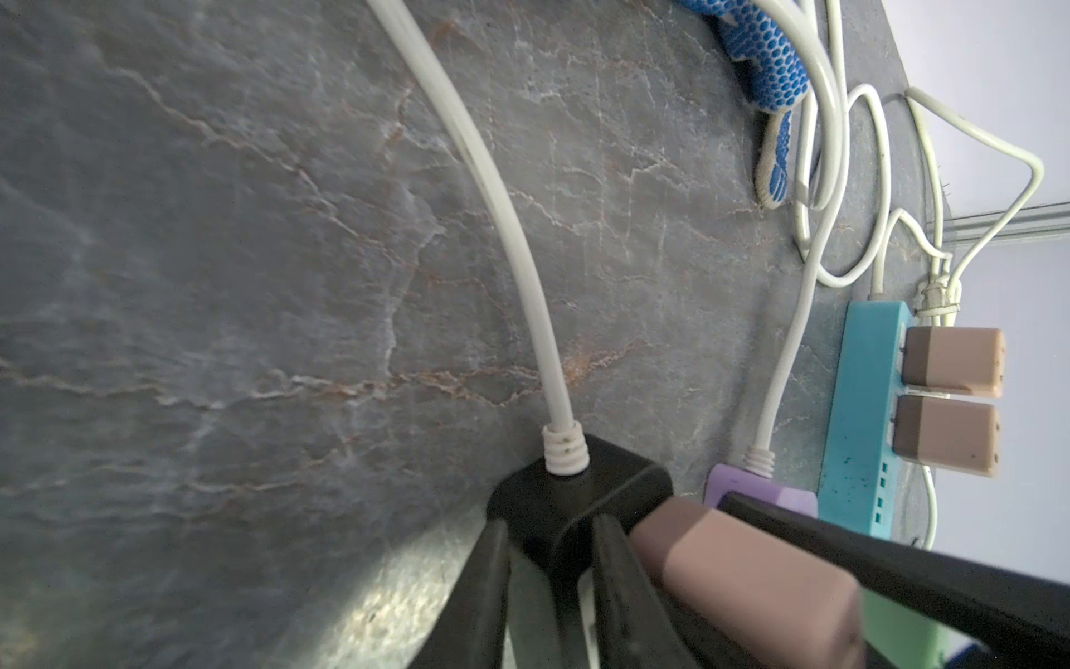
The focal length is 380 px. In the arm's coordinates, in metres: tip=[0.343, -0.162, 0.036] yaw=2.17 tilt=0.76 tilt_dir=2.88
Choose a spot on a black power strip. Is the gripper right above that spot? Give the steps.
Black power strip: pixel (578, 492)
Where the gripper would land: (539, 546)
Offset right in the image ~ 0.014 m
Offset up in the image ~ 0.008 m
Image right, in the arm's axes = (cos(yaw), sin(yaw)) = (cos(2.17), sin(2.17)) = (-0.564, 0.826)
Image up, in the arm's axes = (-sin(yaw), cos(yaw)) = (-0.826, -0.564)
Move = offset right * image right + offset up * image up = 0.014 * (-0.564, 0.826) + 0.008 * (-0.826, -0.564) = (-0.015, 0.007) m
Target = tip + move = (0.343, -0.162) + (-0.015, 0.007) = (0.328, -0.155) m
Length of the move = sqrt((-0.015)**2 + 0.007**2) = 0.017 m
Lined up (within 0.02 m)? 0.017 < 0.02, so yes
